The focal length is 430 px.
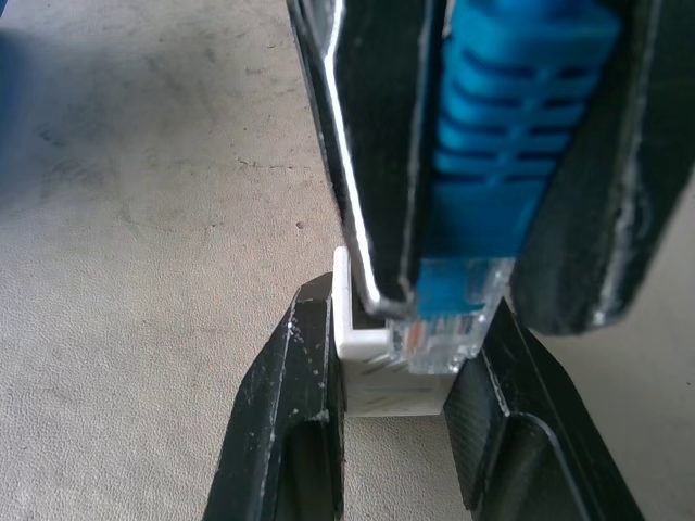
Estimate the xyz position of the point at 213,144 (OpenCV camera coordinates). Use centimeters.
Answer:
(-3.9, -3.4, 12.5)

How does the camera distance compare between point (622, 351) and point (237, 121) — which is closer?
point (622, 351)

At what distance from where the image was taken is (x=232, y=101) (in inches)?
5.29

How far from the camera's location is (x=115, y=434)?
0.09 meters

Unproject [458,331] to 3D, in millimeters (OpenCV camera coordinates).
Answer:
(15, 10, 59)

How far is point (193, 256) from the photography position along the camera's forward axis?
107 millimetres

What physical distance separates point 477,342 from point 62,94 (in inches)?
5.76

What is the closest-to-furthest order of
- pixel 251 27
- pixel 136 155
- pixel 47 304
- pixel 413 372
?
pixel 413 372, pixel 47 304, pixel 136 155, pixel 251 27

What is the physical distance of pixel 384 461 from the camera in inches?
3.05

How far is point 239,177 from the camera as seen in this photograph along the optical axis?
120mm

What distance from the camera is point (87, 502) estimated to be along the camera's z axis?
0.264 ft

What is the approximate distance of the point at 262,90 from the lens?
0.14 meters

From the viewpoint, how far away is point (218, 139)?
126mm

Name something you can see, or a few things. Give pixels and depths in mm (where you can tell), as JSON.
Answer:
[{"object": "blue cable", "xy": [509, 131]}, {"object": "white coupler", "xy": [382, 376], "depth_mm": 74}]

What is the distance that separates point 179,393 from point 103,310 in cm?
2.9

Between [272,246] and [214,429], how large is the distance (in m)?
0.04

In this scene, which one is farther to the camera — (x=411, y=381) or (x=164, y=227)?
(x=164, y=227)

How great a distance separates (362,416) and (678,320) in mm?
74
